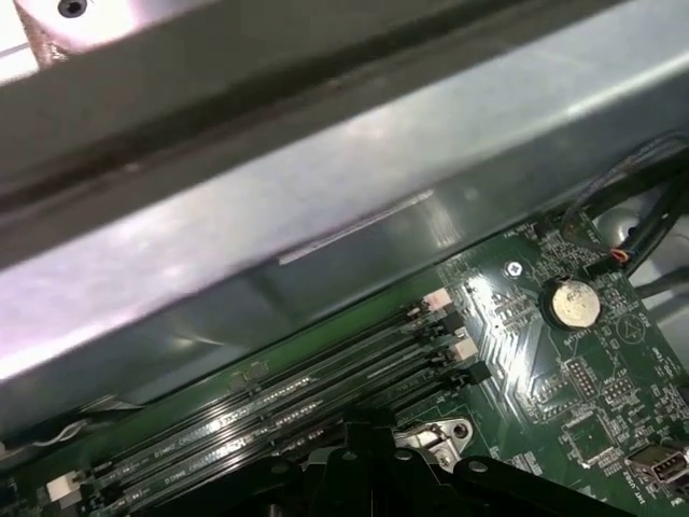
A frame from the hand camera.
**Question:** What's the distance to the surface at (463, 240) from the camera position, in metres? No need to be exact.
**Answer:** It's roughly 0.17 metres from the lens.

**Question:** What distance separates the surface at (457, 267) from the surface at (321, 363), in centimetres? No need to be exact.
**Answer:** approx 7 centimetres

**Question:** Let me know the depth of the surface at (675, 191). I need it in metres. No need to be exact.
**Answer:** The camera is 0.20 metres from the surface at (675, 191).

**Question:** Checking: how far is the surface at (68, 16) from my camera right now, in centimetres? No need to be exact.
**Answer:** I'd say 20 centimetres.

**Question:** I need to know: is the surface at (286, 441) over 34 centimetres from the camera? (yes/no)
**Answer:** No.

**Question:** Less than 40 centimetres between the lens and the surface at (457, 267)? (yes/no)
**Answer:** Yes.

